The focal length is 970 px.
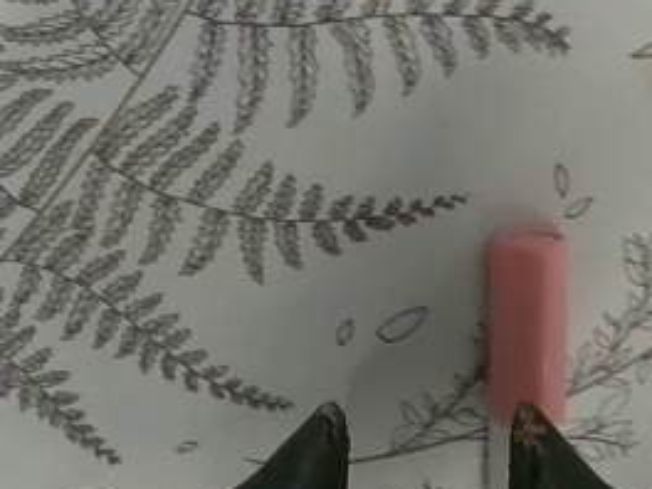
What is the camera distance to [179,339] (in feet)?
0.50

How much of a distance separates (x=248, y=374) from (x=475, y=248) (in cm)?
4.1

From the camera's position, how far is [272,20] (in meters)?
0.14

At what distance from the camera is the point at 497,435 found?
16.1 centimetres

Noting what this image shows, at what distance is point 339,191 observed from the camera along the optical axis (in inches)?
5.91

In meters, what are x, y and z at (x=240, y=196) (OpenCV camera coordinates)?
(-0.013, -0.007, 0.149)

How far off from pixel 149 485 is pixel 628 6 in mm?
107

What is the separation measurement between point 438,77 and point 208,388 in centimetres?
6.0

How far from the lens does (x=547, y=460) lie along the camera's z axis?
0.372 feet

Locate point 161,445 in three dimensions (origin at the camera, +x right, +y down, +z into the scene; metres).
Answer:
(-0.026, 0.032, 0.157)

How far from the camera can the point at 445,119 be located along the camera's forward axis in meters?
0.15

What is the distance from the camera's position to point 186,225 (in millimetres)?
150

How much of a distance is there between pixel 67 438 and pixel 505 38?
92 mm

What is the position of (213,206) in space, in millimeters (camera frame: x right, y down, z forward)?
(-17, -6, 149)

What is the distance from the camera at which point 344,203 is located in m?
0.15

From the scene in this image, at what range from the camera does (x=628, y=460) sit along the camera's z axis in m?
0.16

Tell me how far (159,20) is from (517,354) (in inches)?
2.91
